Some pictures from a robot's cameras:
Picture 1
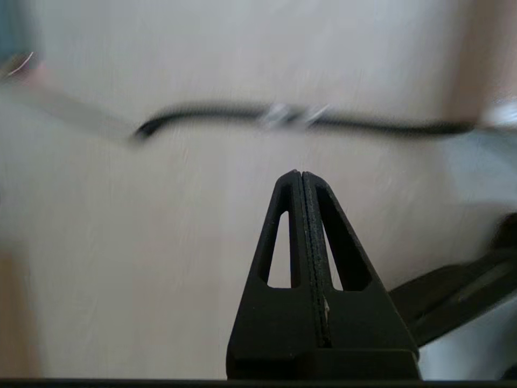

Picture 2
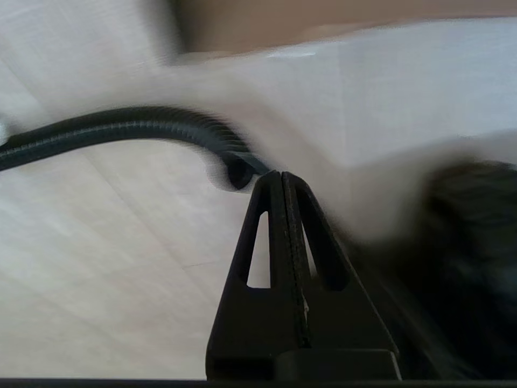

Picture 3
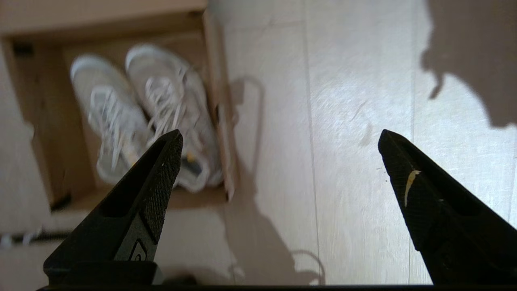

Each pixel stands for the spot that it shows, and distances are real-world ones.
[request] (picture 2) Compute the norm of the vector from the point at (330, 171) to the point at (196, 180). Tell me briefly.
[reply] I'd say 125 millimetres.
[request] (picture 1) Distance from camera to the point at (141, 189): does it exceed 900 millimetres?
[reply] No.
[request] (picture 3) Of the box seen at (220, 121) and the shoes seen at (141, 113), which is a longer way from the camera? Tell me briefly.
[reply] The more distant is the shoes.
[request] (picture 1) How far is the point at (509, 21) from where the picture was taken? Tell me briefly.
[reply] Its depth is about 392 millimetres.
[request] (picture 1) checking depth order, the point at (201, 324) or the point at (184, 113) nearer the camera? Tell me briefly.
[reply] Going with the point at (184, 113).
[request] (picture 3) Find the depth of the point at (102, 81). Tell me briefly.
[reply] It's roughly 470 millimetres from the lens.
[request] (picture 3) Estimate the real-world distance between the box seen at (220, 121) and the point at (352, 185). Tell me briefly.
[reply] Somewhere around 330 millimetres.
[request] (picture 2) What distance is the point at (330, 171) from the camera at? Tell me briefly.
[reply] 333 millimetres or so.
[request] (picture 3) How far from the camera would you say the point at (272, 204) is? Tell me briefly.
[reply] Roughly 586 millimetres.
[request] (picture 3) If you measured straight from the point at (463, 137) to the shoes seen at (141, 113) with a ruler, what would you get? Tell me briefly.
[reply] About 644 millimetres, straight-line.
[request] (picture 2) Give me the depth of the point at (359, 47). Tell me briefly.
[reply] Close to 260 millimetres.
